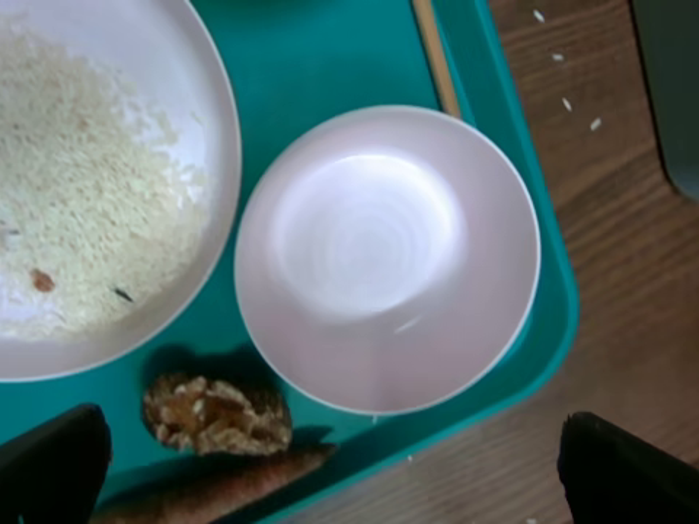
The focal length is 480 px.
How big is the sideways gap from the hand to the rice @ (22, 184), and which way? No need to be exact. Left 13cm.
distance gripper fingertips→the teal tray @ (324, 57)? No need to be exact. Around 17cm.
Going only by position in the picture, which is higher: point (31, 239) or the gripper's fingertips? Point (31, 239).
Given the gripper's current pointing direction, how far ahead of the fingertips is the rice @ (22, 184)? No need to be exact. Around 11cm.
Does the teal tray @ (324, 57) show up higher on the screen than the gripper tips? Yes.
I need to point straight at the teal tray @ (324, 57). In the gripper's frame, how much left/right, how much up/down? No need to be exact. Left 1cm, then up 6cm.
